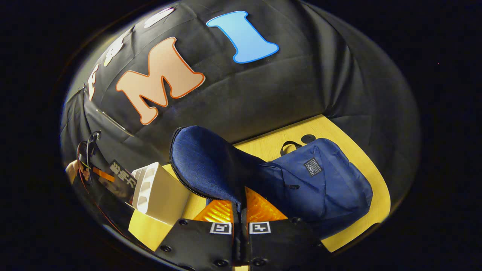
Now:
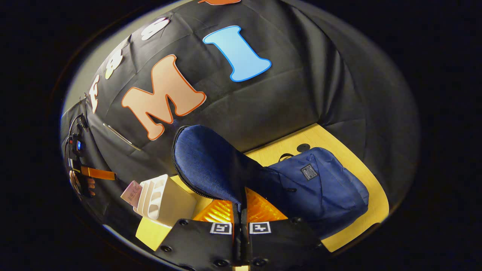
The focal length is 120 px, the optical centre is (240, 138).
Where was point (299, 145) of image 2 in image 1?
[304, 136]
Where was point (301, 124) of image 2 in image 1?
[306, 114]
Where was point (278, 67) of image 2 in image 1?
[285, 52]
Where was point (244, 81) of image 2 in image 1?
[248, 63]
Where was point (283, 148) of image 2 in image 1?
[286, 137]
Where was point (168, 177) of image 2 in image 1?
[159, 165]
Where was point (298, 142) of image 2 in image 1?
[302, 132]
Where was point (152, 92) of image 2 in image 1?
[147, 74]
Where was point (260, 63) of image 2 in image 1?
[267, 46]
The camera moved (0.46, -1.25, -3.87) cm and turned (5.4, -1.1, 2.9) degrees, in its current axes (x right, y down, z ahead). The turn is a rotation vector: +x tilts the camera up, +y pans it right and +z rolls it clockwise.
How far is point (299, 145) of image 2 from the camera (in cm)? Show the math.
Match in image 1: (304, 136)
Lens distortion: too large to triangulate
Depth by eye ≈ 40.7 cm
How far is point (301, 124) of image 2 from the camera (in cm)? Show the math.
Match in image 1: (306, 114)
Lens distortion: too large to triangulate
Depth by eye ≈ 45.7 cm
